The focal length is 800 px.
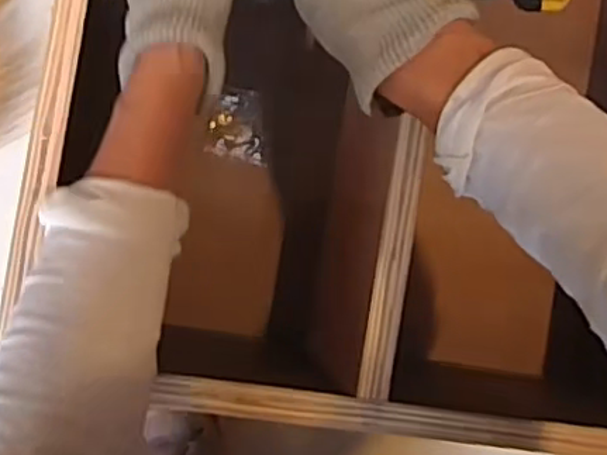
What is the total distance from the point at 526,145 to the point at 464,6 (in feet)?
0.27

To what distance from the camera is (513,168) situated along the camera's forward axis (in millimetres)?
360

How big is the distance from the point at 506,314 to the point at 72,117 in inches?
14.38

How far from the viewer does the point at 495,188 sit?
1.220 ft

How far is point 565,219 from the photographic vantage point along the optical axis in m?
0.34

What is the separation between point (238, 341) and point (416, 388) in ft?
0.46

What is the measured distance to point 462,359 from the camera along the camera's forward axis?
0.63m

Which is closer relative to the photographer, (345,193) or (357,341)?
(357,341)

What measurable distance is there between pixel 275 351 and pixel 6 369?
0.832 ft

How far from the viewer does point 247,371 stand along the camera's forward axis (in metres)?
0.65

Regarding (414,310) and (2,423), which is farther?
(414,310)

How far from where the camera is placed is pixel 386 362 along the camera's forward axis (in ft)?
1.59

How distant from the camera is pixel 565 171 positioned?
34.1 cm

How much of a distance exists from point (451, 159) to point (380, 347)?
148 millimetres

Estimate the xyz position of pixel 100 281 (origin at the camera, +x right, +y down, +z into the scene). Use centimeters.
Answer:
(-9.9, 2.6, 38.5)

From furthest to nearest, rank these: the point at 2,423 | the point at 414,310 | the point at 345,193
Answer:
the point at 414,310
the point at 345,193
the point at 2,423

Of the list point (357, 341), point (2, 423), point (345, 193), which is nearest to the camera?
point (2, 423)

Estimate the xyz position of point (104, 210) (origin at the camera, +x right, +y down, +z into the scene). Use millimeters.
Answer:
(-98, -8, 388)

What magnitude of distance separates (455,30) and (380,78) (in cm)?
4.3

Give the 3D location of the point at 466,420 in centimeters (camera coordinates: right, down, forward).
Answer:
(9.5, 11.2, 49.7)

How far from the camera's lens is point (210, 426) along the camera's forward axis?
580 millimetres

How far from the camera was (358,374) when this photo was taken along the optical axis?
0.48m

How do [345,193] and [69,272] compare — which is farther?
[345,193]
